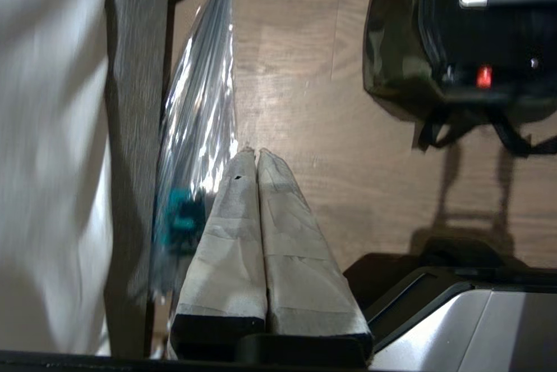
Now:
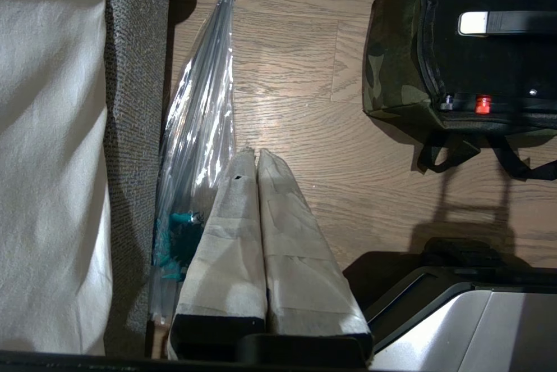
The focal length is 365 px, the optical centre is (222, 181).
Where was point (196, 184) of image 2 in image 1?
[196, 160]
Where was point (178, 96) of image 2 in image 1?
[178, 75]
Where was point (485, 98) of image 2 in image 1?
[486, 68]
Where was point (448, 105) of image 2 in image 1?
[449, 75]
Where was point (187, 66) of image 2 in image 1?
[187, 44]
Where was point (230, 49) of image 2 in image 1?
[231, 26]
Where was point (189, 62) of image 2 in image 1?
[189, 40]
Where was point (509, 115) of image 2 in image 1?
[510, 88]
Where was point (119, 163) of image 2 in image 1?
[119, 121]
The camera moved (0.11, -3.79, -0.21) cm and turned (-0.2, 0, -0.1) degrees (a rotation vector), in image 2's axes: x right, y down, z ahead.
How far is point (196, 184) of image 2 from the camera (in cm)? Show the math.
Match in image 1: (196, 160)
Lens distortion: small
With the camera's turn undone = (196, 160) rotated by (0.2, 0, 0.1) degrees = (196, 159)
Parallax in y = 159 − 184 = -25 px
Pixels from centre = 159 − 181 = -22 px
Depth = (focal length × move down − pixels from centre × move ahead) / parallax = (365 × (-3.79) − (-22) × (-0.21)) / (-25) = (-1383.35 − 4.62) / (-25) = -1387.97 / (-25) = 55.5 cm
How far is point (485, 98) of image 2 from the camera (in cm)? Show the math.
Match in image 1: (486, 68)
Lens distortion: small
With the camera's turn undone = (486, 68) rotated by (0.2, 0, 0.1) degrees = (486, 67)
Parallax in y = 67 − 98 = -31 px
Pixels from centre = 67 − 181 = -114 px
Depth = (focal length × move down − pixels from centre × move ahead) / parallax = (365 × (-3.79) − (-114) × (-0.21)) / (-31) = (-1383.35 − 23.94) / (-31) = -1407.29 / (-31) = 45.4 cm
